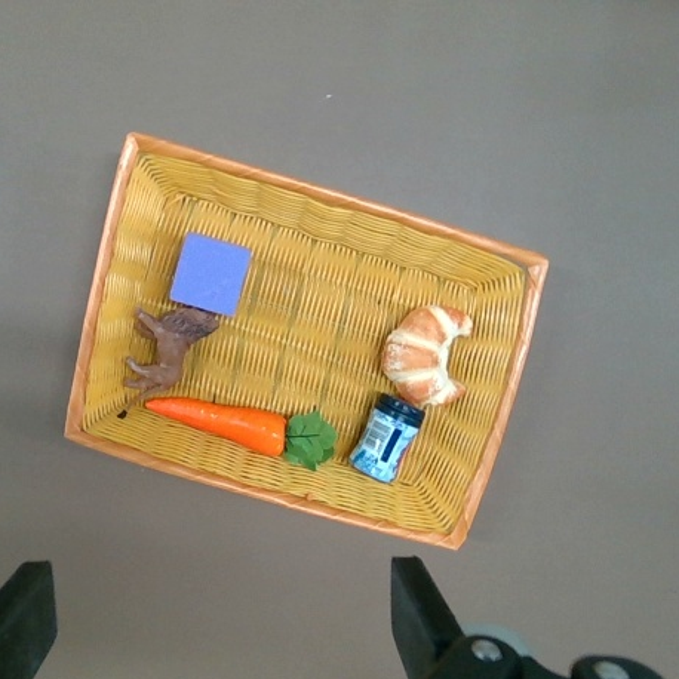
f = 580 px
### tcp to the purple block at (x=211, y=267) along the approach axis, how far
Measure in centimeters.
It's 36.1 centimeters.

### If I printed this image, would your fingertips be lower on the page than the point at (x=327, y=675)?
No.

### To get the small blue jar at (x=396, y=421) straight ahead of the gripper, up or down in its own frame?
In the gripper's own frame, the vertical direction toward the small blue jar at (x=396, y=421) is down.

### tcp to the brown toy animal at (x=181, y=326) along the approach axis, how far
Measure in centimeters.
It's 39.3 centimeters.

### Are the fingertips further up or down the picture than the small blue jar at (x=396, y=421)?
The fingertips are further down in the picture.

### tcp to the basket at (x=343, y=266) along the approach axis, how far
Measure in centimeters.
It's 41.8 centimeters.

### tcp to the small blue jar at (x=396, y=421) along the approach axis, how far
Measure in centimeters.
It's 37.8 centimeters.

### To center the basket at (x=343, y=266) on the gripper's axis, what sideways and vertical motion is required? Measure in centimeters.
The alignment correction needed for the basket at (x=343, y=266) in the end effector's frame is 9.4 centimeters right and 10.3 centimeters up.

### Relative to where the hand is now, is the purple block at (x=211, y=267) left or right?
From what I can see, left.

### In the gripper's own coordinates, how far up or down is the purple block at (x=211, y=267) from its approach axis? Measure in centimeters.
The TCP, moving up or down in the tool frame to center on the purple block at (x=211, y=267), needs to go 9.9 centimeters up.

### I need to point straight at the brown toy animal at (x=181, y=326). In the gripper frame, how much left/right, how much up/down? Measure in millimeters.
The gripper should go 63 millimeters left and 44 millimeters up.

